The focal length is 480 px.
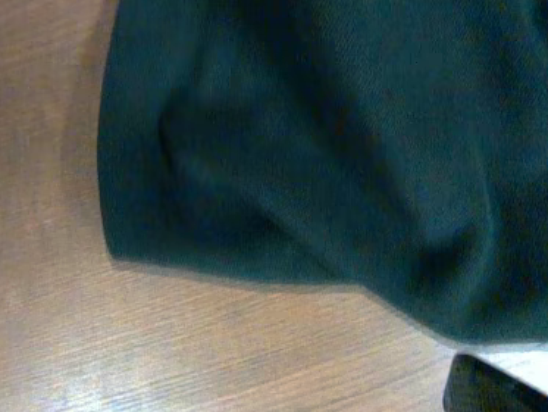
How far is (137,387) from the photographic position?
17.6 cm

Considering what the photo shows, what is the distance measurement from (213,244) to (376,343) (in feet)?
0.228

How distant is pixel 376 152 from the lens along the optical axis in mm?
154

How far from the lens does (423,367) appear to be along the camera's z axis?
0.585ft

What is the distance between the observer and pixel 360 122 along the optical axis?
154 mm

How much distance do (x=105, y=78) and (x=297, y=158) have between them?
69 mm

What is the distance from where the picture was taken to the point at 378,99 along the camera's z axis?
15.3 centimetres

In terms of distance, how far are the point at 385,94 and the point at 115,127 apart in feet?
0.288

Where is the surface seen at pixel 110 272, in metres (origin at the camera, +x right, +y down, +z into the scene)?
(-0.059, 0.024, 0.168)

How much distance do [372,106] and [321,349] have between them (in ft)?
0.285

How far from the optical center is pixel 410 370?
0.178 m

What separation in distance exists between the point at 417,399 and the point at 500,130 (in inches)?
3.89

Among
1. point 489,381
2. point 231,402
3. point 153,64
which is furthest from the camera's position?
point 231,402

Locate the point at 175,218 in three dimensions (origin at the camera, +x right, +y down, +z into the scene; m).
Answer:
(-0.033, 0.004, 0.159)

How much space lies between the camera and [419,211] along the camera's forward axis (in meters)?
0.155

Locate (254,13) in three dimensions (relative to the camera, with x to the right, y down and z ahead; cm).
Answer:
(-0.6, -6.1, 15.4)

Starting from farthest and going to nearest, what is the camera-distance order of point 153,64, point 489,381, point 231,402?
point 231,402, point 153,64, point 489,381

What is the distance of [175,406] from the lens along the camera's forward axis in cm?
17.7

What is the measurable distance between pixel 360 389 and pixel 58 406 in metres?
0.116

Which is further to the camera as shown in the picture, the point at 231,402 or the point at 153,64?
the point at 231,402

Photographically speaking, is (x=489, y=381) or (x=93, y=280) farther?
(x=93, y=280)

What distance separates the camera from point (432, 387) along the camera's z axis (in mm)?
180
